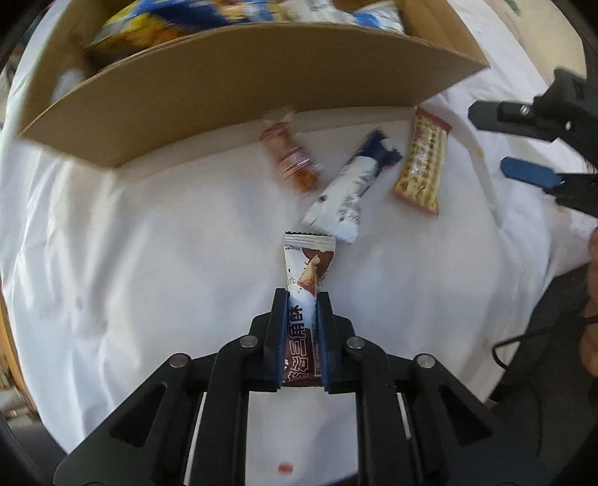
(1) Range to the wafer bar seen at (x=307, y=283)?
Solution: 4.4 inches
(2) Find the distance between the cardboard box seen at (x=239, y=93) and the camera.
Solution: 4.0 inches
